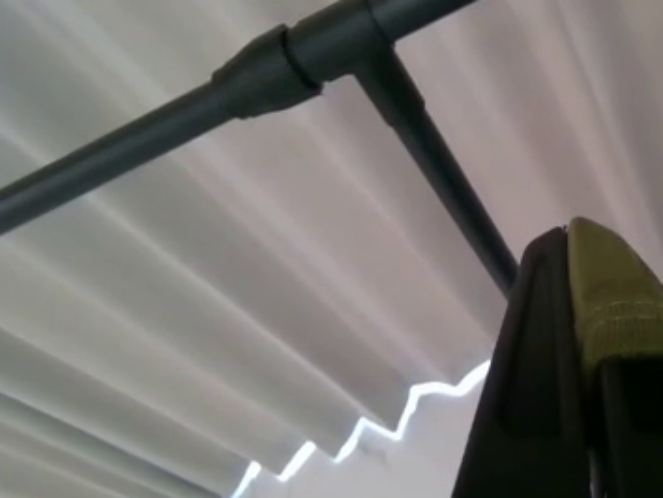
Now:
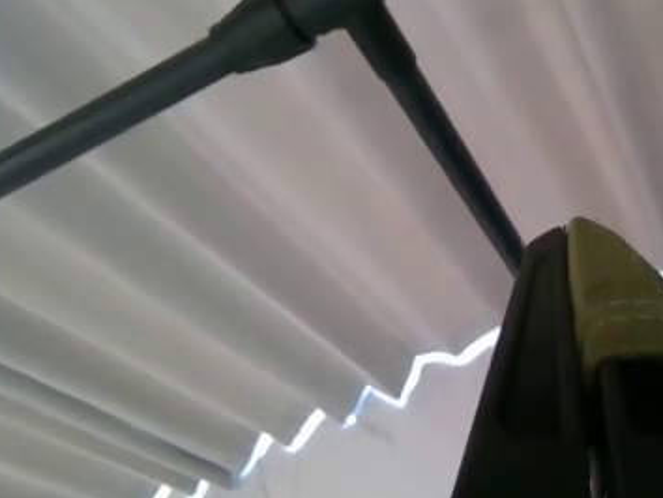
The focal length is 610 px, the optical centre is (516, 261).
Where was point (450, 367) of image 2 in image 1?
[448, 398]
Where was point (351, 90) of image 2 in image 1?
[352, 115]
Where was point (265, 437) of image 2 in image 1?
[254, 465]
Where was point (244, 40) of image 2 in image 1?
[248, 85]
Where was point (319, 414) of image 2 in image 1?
[311, 446]
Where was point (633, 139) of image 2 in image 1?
[634, 166]
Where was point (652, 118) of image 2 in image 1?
[653, 146]
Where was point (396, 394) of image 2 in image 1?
[392, 426]
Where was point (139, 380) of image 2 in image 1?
[130, 402]
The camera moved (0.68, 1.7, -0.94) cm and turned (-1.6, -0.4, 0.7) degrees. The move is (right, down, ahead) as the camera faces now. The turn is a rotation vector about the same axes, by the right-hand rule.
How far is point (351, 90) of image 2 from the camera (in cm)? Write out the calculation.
Match in image 1: (352, 115)
Lens distortion: small
Corrected for the turn = (352, 115) rotated by (1.6, 0.4, -0.7) degrees = (354, 99)
Disparity in y = 99 - 90 = 9 px, too small to triangulate
Depth ≈ 101.6 cm
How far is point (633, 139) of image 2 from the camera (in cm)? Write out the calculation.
Match in image 1: (634, 166)
Lens distortion: small
Corrected for the turn = (634, 166) rotated by (1.6, 0.4, -0.7) degrees = (638, 147)
Disparity in y = 147 - 139 = 8 px, too small to triangulate
Depth ≈ 114.7 cm
